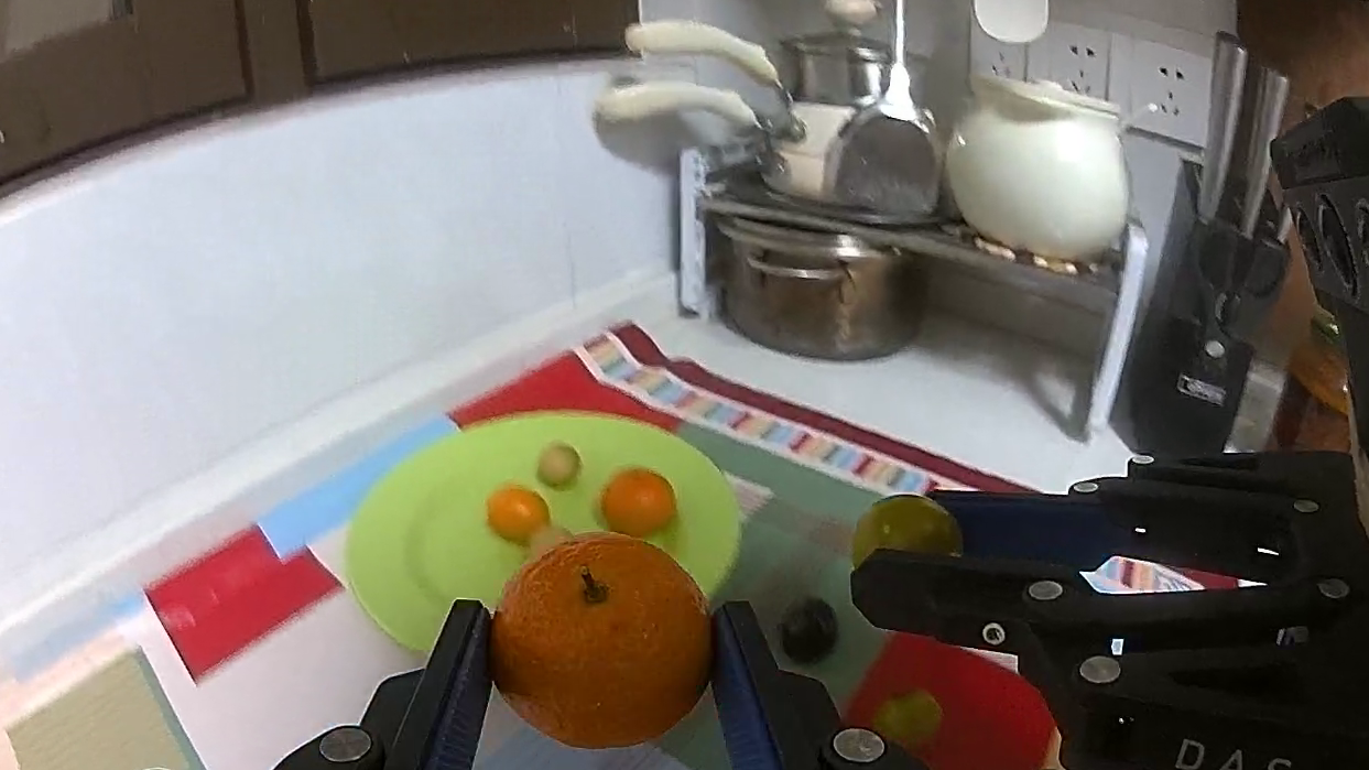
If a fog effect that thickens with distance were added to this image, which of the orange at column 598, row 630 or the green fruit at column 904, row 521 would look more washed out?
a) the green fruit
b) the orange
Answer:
a)
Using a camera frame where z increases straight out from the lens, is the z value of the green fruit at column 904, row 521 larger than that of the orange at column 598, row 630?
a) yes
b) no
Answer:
a)
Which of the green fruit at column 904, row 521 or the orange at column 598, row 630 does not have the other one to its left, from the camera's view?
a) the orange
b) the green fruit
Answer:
a)
